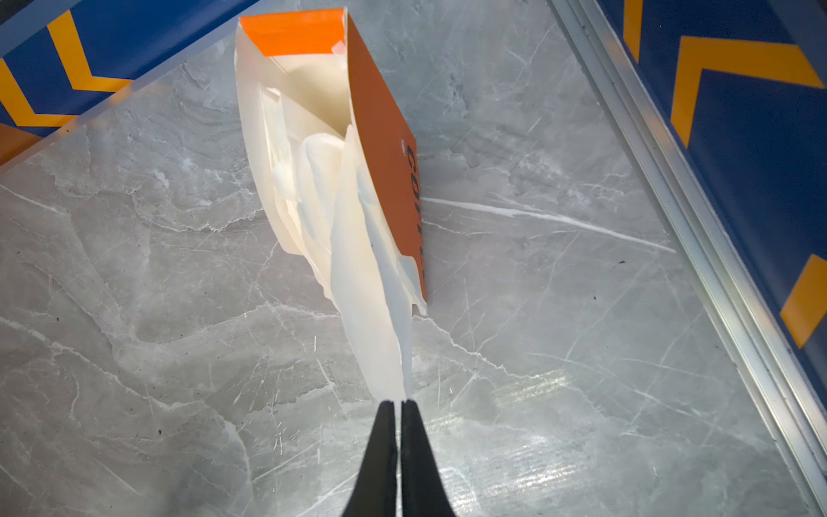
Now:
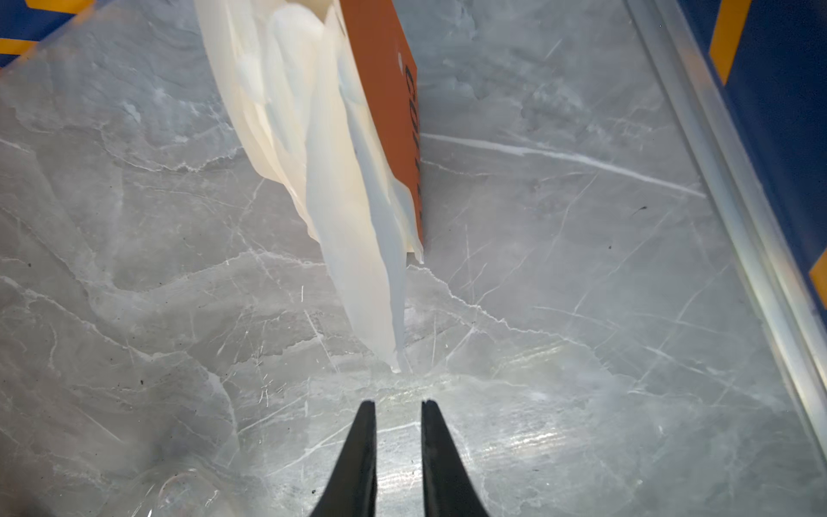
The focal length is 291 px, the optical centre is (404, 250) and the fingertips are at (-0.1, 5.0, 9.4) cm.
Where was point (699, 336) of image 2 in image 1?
[681, 379]
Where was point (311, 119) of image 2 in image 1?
[334, 219]
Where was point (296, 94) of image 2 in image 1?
[321, 196]
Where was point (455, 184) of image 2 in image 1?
[454, 242]
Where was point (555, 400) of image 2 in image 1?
[554, 443]
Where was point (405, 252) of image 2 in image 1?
[411, 310]
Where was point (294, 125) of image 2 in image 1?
[319, 219]
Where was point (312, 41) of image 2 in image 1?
[334, 151]
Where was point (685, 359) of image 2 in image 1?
[671, 401]
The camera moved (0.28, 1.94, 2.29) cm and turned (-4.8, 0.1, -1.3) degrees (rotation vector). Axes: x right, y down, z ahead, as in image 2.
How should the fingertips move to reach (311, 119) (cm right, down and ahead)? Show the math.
Same point in image 1: (334, 219)
Lens distortion: small, but non-square pixels can throw off triangulation
Depth ≈ 10.2 cm
Right of the camera ≈ -3.3 cm
Down from the camera ≈ -4.3 cm
Offset = (right, down, depth) − fingertips = (-3.3, -4.3, 10.2) − (-0.1, 5.0, 9.4) = (-3.2, -9.3, 0.8) cm
Between the fingers? no
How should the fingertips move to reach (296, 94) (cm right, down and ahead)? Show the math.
Same point in image 1: (321, 196)
Lens distortion: small
Corrected for the turn = (321, 196) rotated by (4.8, -0.1, 1.3) degrees = (320, 168)
Parallax in y = 168 − 94 = 74 px
Pixels from centre = 168 − 250 = -82 px
Depth = (focal length × move down − pixels from centre × move ahead) ÷ parallax = (291 × 1.94 − (-82) × 2.29) ÷ 74 = (564.54 − (-187.78)) ÷ 74 = 752.32 ÷ 74 = 10.2 cm
Right of the camera ≈ -3.8 cm
Down from the camera ≈ -5.1 cm
Offset = (right, down, depth) − fingertips = (-3.8, -5.1, 10.2) − (-0.1, 5.0, 9.4) = (-3.7, -10.1, 0.8) cm
Between the fingers? no
